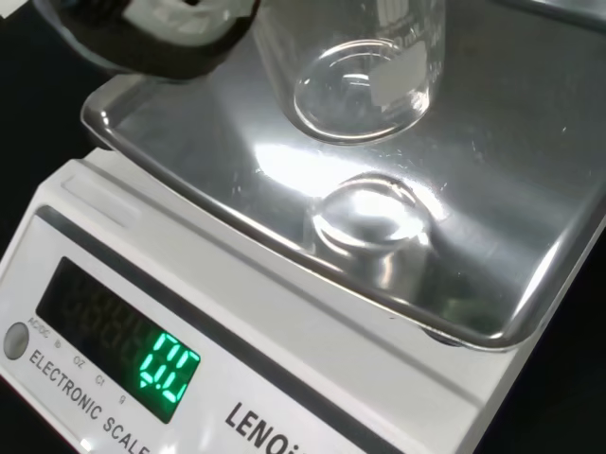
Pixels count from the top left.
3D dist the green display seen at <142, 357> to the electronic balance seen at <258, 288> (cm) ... 4.8
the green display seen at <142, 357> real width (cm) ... 2.5
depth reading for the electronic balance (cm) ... 19.5
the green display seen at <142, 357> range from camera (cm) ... 20.2
